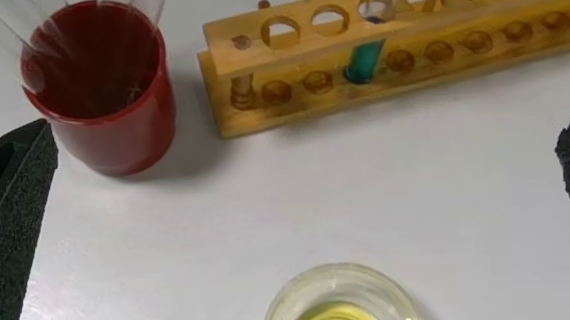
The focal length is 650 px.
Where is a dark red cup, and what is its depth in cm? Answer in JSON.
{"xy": [96, 75], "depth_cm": 41.3}
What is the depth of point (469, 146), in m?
0.438
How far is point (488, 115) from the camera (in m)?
0.447
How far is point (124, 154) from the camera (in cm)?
39.9
